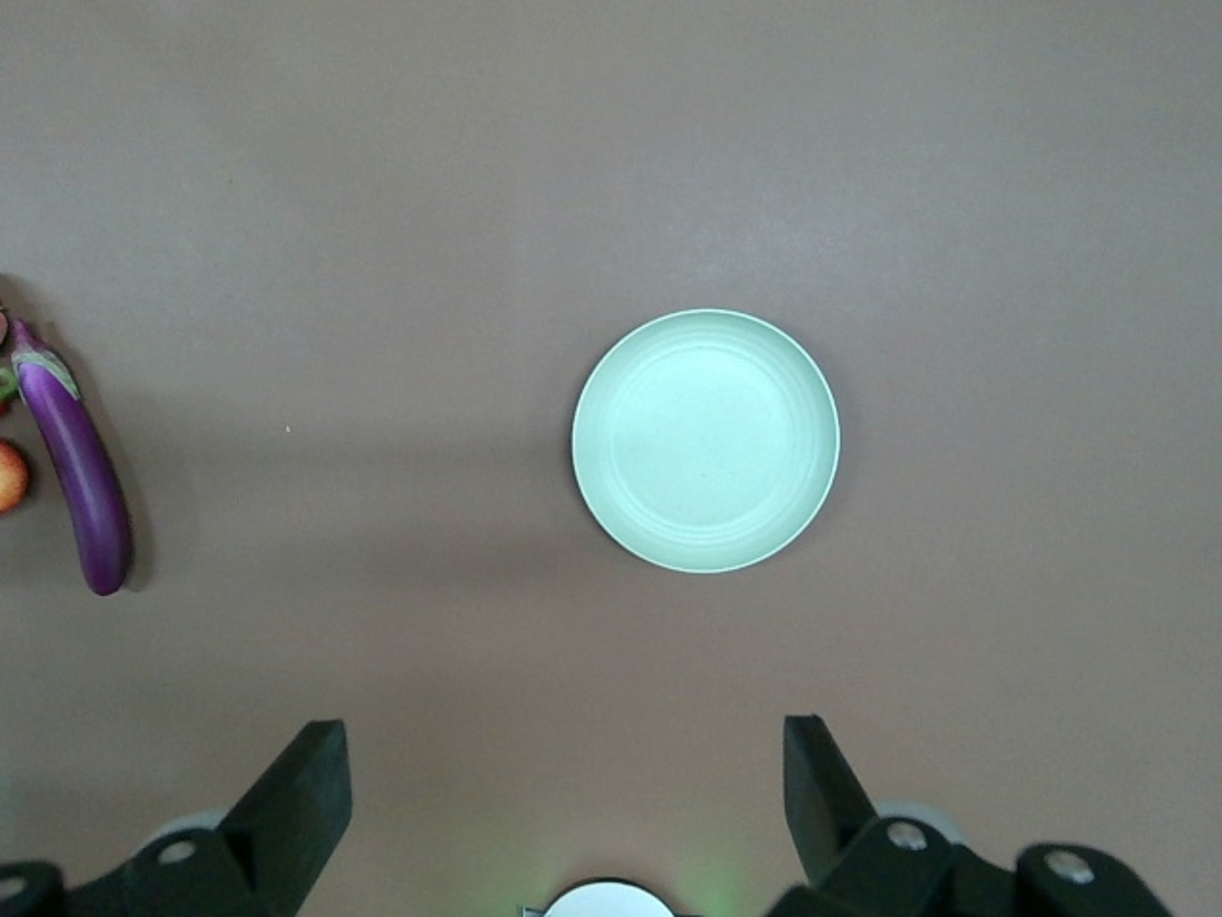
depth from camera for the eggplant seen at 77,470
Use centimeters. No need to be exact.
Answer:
Maybe 63 cm.
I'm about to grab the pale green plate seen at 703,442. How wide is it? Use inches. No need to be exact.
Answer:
The pale green plate seen at 703,442: about 9 in.
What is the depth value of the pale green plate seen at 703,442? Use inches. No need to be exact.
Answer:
The depth is 25 in.
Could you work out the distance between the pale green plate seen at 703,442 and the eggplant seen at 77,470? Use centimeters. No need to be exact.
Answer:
Just about 54 cm.
